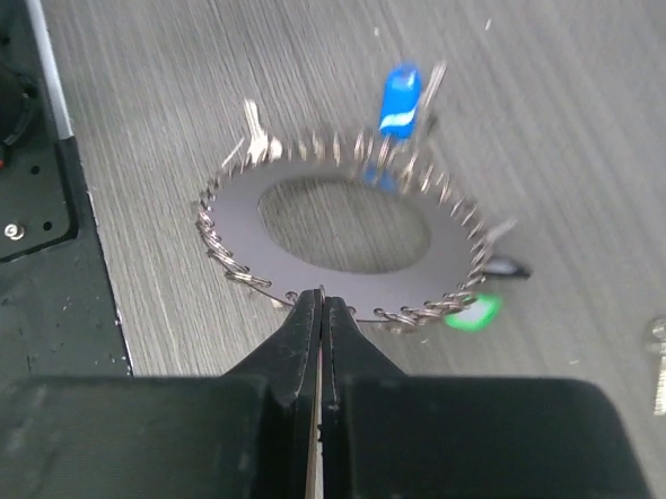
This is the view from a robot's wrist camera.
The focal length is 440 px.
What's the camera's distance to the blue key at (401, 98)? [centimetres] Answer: 26.7cm
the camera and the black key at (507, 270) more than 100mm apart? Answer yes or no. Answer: yes
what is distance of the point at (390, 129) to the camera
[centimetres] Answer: 27.6cm
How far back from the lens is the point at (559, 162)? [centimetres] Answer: 27.1cm
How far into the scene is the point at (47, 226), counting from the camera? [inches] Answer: 11.1in
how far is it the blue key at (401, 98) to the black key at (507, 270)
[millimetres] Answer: 120mm
